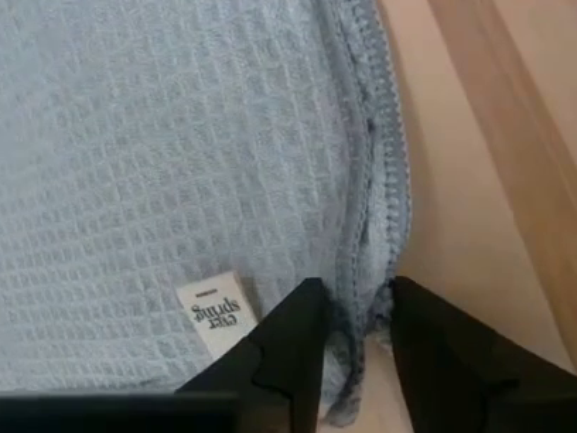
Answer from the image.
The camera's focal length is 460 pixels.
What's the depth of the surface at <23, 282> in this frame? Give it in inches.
About 8 inches
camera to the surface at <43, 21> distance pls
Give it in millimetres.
About 161 millimetres
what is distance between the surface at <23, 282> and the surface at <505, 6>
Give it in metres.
About 0.20 metres
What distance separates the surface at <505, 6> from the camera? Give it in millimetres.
About 93 millimetres
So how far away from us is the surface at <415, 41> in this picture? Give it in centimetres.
About 10 centimetres
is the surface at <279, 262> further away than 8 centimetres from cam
Yes
